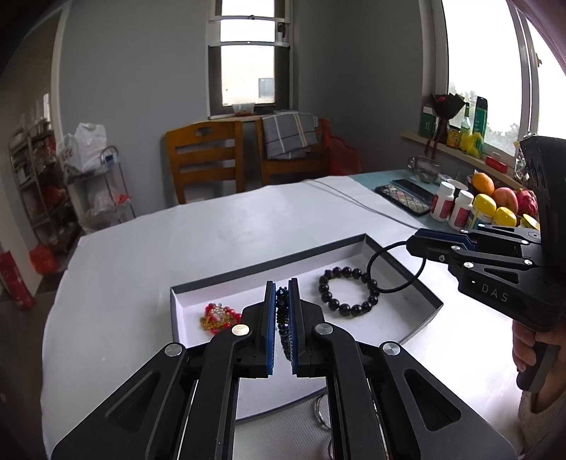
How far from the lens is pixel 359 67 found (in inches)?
37.35

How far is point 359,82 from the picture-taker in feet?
3.297

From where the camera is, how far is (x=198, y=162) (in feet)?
3.461

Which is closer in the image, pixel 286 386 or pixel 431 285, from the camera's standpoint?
pixel 286 386

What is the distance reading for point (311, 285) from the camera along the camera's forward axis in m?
0.294

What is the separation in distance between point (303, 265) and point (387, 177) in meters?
0.545

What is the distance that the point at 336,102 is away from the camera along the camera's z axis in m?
1.207

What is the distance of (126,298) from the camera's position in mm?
259

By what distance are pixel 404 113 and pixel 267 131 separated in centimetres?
72.2

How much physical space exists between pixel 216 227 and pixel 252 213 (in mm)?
87

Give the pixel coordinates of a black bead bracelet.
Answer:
(348,292)

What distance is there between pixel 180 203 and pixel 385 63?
137.8 cm

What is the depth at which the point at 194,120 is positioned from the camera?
1005 millimetres

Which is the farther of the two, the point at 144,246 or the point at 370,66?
the point at 370,66

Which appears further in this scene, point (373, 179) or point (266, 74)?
point (266, 74)

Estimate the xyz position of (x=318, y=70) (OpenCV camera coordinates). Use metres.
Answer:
(0.221, -1.002, 1.056)

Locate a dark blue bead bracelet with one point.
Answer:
(282,311)

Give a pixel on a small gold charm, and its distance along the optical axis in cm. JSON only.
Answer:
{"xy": [211, 323], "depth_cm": 23.4}

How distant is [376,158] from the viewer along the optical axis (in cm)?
112.3

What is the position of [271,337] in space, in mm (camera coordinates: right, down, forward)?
(-4, 39, 76)

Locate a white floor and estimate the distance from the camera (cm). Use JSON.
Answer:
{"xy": [357, 320], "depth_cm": 24.2}
